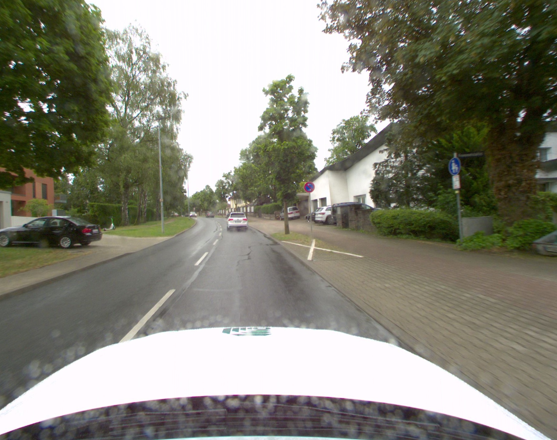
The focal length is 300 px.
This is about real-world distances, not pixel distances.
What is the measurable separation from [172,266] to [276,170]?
1164 centimetres

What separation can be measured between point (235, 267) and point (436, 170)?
534 inches

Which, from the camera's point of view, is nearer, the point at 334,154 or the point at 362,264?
the point at 362,264

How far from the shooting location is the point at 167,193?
194ft

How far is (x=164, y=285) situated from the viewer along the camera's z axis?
6061 millimetres

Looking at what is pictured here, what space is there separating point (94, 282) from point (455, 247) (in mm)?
11042

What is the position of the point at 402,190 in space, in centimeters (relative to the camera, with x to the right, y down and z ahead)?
(637, -156, 1648)

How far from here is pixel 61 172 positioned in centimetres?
1228

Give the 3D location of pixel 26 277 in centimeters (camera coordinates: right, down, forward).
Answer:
(-592, 134, 626)

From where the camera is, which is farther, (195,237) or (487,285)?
(195,237)

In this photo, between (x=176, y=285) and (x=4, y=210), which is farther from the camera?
(x=4, y=210)

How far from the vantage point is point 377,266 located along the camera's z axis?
8000 millimetres

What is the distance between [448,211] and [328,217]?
12115 millimetres

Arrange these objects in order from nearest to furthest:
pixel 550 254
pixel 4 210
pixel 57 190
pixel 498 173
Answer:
pixel 550 254 < pixel 498 173 < pixel 4 210 < pixel 57 190

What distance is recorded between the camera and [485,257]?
28.2 ft

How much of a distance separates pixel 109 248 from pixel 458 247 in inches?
528

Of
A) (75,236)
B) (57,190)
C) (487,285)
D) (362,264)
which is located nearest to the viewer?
(487,285)

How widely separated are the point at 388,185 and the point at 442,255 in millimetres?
9151

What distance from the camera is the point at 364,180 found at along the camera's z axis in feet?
94.8

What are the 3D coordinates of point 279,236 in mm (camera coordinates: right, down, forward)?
(-52, 958, 17322)

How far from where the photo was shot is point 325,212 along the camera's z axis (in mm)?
26476

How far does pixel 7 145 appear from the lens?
9.26 metres

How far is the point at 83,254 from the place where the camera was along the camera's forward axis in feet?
33.2
